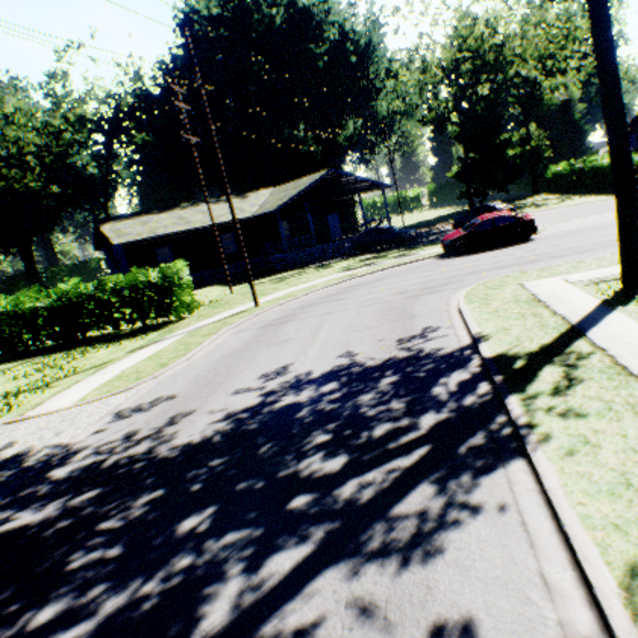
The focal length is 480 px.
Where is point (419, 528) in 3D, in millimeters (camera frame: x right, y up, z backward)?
(1163, -2369, -5555)

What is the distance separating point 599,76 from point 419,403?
9.31 metres

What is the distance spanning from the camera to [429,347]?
11.5m

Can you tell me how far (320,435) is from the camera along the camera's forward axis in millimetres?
8448

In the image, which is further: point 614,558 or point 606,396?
point 606,396

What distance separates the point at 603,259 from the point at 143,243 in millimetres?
30945

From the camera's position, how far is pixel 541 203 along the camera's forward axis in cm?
4341

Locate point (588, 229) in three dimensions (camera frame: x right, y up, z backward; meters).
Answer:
(13.49, 4.46, -22.68)

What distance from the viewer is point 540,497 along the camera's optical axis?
547cm

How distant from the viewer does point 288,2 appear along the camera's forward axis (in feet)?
182

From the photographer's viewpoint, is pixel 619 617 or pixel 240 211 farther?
pixel 240 211

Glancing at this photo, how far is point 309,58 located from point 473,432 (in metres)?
53.6

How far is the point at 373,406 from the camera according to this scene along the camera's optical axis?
9.03m

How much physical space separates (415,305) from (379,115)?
57339 millimetres

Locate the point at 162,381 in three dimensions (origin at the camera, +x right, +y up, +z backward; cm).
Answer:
(-430, -171, -1430)

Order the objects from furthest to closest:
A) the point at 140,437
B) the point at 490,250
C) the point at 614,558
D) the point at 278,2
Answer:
1. the point at 278,2
2. the point at 490,250
3. the point at 140,437
4. the point at 614,558

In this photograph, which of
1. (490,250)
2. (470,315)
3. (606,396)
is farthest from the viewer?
(490,250)

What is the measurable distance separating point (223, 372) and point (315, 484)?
284 inches

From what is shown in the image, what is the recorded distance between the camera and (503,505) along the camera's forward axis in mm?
5522

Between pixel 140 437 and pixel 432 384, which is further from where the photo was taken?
pixel 140 437

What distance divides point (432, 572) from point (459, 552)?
371mm

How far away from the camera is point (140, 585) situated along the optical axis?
5.96 metres

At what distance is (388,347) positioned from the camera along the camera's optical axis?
12.3 meters
